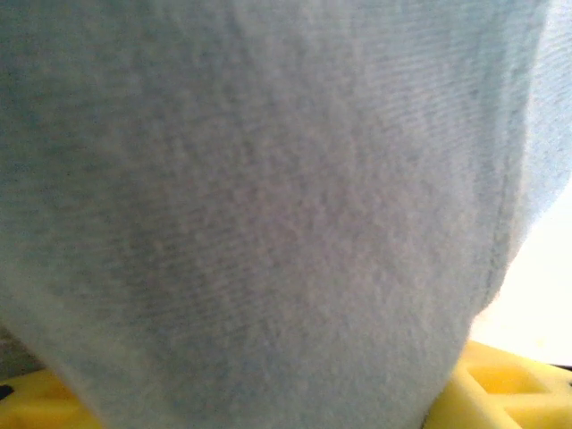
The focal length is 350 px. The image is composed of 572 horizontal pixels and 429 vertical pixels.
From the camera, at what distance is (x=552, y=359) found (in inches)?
24.49
